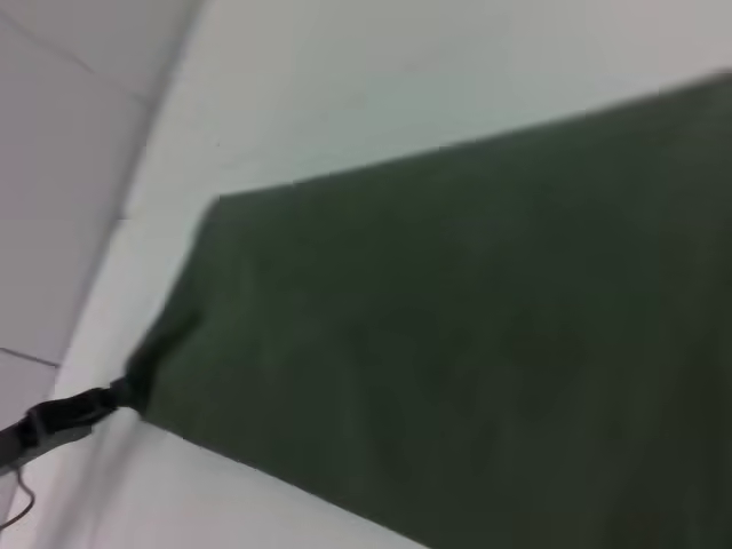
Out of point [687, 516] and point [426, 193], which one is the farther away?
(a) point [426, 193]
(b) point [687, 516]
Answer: a
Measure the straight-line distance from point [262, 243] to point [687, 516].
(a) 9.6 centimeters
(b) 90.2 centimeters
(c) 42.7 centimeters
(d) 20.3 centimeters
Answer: c
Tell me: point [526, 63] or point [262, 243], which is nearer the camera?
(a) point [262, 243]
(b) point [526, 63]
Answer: b
